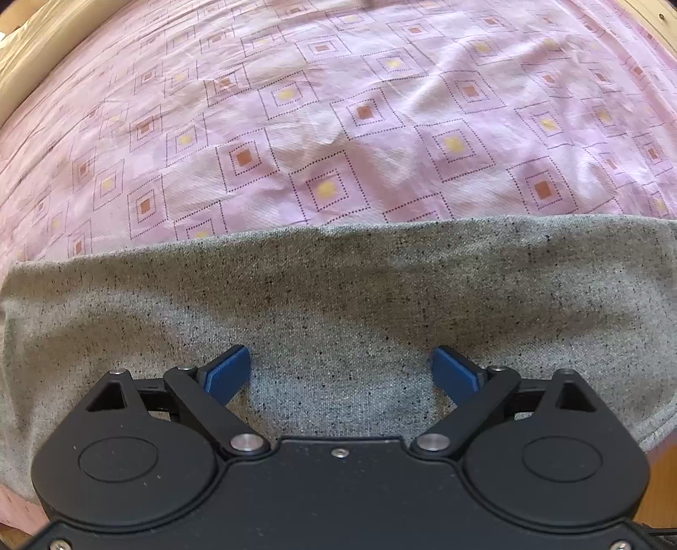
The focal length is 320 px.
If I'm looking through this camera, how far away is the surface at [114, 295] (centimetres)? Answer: 16.6
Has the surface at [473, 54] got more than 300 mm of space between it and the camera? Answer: No
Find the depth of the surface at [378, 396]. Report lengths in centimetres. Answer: 14.1
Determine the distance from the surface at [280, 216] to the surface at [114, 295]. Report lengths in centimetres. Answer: 12.1
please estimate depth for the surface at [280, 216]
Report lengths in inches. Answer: 7.0
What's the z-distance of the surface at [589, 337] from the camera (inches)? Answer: 5.1
